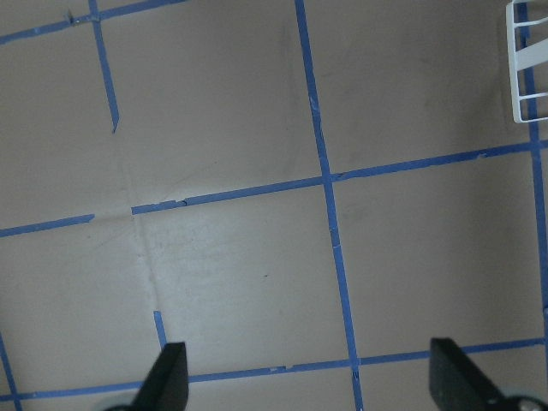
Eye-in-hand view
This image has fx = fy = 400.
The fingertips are 33.3 centimetres off the work surface.
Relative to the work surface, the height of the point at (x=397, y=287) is 0.0 centimetres.
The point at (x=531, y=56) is 4.1 centimetres above the work surface.
